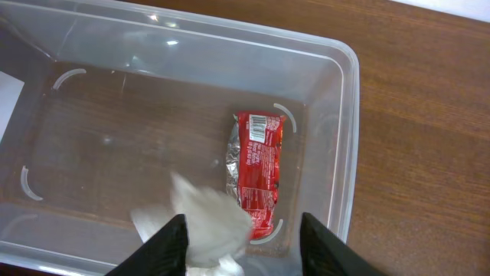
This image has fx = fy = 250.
If we only count the gripper's forward direction, how far is the red wrapper at (259, 123) from the fingertips in inches?
6.3 inches
What lateral correction lines the TCP up with the red wrapper at (259, 123) in inches?
Right 0.6 inches
